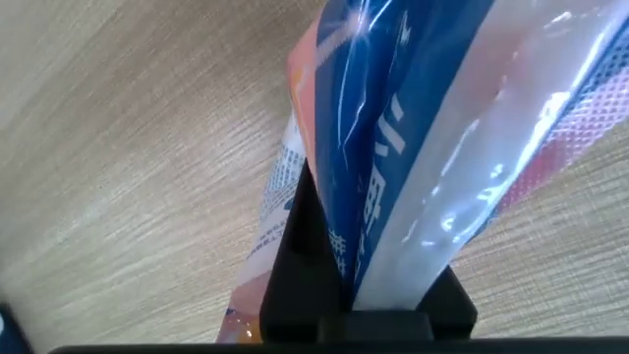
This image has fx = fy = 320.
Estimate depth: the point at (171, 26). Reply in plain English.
I'd say 20.6 cm.
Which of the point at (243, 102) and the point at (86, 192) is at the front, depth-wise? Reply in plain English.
The point at (243, 102), it seems.
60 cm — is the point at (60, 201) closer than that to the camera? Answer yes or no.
yes
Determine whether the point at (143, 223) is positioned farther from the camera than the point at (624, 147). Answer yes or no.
yes
